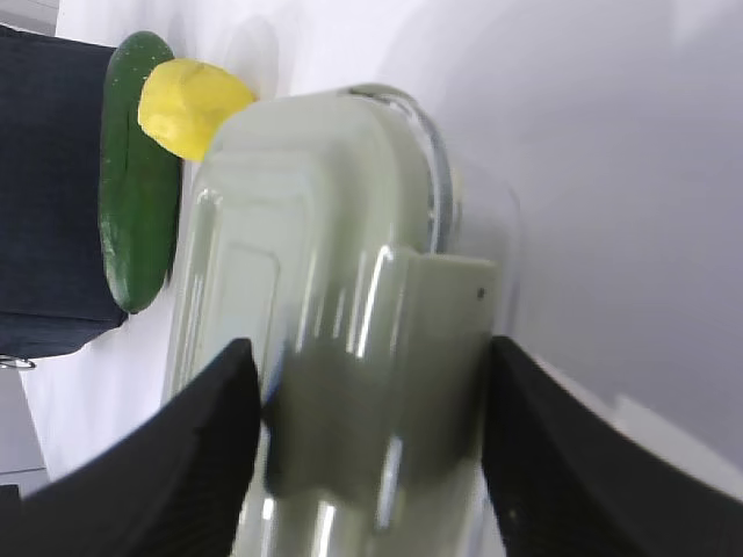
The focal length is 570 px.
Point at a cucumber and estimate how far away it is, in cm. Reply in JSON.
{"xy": [141, 174], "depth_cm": 34.4}
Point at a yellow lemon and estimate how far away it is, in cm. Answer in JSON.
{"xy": [189, 95], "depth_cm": 26.7}
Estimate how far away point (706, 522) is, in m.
0.06
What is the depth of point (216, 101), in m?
0.27
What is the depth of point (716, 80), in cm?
12.1
